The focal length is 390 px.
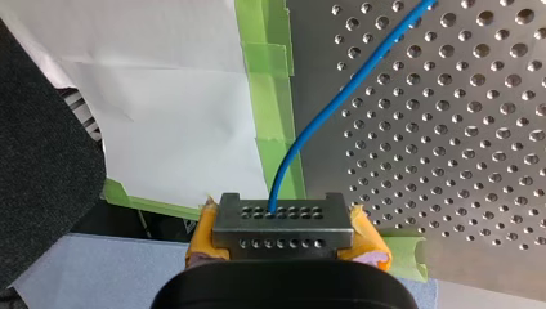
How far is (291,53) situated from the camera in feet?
0.97

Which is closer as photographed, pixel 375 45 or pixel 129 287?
pixel 375 45

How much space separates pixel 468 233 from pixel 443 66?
0.16 m

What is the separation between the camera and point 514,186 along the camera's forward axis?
290mm

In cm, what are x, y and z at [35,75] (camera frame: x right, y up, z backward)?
(-29.2, 11.0, -47.4)

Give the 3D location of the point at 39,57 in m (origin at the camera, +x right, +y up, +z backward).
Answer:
(-0.282, 0.130, -0.466)

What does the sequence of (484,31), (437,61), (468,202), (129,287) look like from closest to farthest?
(484,31) → (437,61) → (468,202) → (129,287)

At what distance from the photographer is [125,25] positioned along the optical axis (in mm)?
366

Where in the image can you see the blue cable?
[320, 121]

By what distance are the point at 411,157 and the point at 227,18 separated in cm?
18.2

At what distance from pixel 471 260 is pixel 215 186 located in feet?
0.89

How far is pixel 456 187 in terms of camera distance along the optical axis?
1.023ft

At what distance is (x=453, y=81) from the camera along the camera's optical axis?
0.855 ft

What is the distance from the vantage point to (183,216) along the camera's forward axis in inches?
20.83

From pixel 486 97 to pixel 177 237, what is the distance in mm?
833

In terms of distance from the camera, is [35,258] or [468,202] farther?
[35,258]

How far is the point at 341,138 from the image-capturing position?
0.33m

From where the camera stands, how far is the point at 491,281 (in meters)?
0.36
